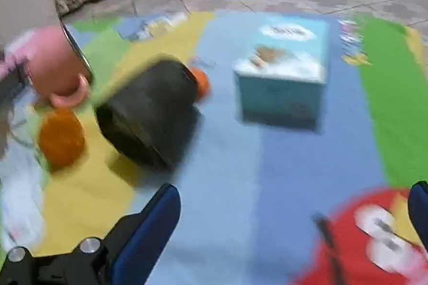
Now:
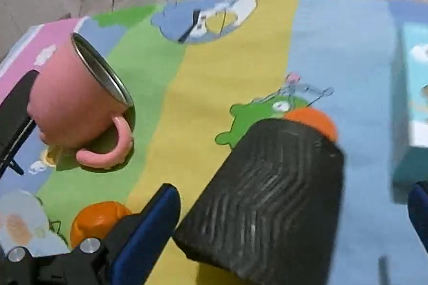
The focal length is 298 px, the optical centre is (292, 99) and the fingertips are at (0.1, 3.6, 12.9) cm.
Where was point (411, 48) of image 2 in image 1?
[259, 27]
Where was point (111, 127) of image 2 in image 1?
[77, 83]
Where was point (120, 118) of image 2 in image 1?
[83, 78]
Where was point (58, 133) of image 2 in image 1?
[42, 80]
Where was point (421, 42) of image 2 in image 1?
[269, 24]
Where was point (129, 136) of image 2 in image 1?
[87, 90]
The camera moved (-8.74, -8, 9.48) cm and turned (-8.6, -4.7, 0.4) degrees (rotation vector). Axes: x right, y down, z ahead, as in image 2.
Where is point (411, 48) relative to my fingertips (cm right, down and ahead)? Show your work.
In image 1: (259, 27)
Lens distortion: large, but it mostly cancels out here
Corrected for the turn = (259, 27) rotated by (8.6, 4.7, -0.4) degrees = (282, -22)
Shift in x = 282 - 411 = -129 px
Pixels from centre = 282 - 292 = -10 px
Depth = (focal length * move right - pixels from centre * move ahead) / shift = (298 * (-8.74) - (-10) * 9.48) / (-129) = (-2604.52 - (-94.8)) / (-129) = -2509.72 / (-129) = 19.5 cm
Right of the camera: about 8.3 cm
Down from the camera: about -3.6 cm
Offset = (right, down, depth) - fingertips = (8.3, -3.6, 19.5) - (0.1, 3.6, 12.9) = (8.2, -7.2, 6.6) cm
Would the fingertips close on that exact spot? no
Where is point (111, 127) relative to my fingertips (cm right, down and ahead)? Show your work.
In image 1: (77, 83)
Lens distortion: too large to triangulate
Estimated depth: about 20.5 cm
Right of the camera: about -14.4 cm
Down from the camera: about 2.2 cm
Offset = (right, down, depth) - fingertips = (-14.4, 2.2, 20.5) - (0.1, 3.6, 12.9) = (-14.5, -1.4, 7.6) cm
Would the fingertips close on that exact spot? no
